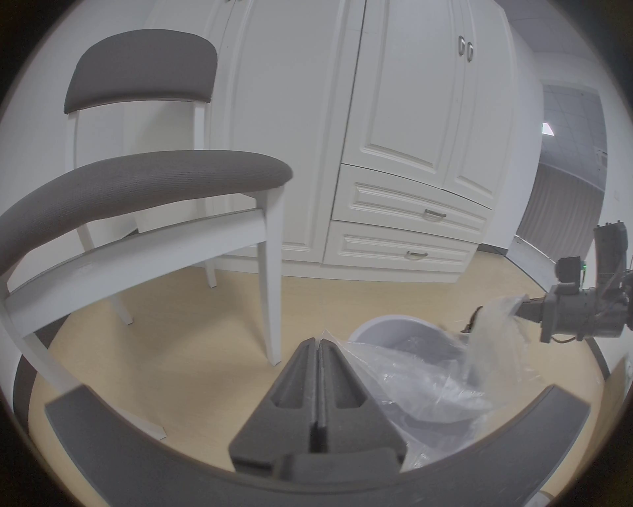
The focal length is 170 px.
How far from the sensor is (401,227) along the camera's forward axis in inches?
23.42

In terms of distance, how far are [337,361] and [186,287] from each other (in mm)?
683

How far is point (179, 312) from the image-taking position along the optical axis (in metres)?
0.443

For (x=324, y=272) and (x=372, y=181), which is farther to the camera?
(x=324, y=272)

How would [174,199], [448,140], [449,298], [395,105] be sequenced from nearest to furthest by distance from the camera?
1. [174,199]
2. [395,105]
3. [448,140]
4. [449,298]

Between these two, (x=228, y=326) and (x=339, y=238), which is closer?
(x=228, y=326)

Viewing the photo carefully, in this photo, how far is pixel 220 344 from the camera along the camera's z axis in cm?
39.3

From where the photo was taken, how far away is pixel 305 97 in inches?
14.47

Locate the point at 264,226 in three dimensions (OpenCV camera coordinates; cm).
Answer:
(-6.1, -3.3, 19.6)

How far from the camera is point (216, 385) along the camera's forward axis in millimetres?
299

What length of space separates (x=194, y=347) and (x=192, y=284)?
275mm

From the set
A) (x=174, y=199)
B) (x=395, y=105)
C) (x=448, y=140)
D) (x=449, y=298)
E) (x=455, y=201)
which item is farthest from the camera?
(x=449, y=298)

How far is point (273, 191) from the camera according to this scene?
18.0 cm

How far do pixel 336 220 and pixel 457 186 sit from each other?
50.5 cm

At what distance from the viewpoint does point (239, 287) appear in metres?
0.593

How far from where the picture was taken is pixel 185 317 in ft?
1.427

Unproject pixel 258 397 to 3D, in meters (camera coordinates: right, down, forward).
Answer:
(-0.130, 0.319, 0.302)

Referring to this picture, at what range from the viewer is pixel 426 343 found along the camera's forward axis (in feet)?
0.829

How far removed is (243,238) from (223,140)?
437mm

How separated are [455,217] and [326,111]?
0.629 meters

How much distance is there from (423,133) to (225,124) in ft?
2.004

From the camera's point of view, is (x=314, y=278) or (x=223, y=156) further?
(x=314, y=278)

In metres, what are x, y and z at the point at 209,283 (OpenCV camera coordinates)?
(-0.385, 0.105, 0.554)
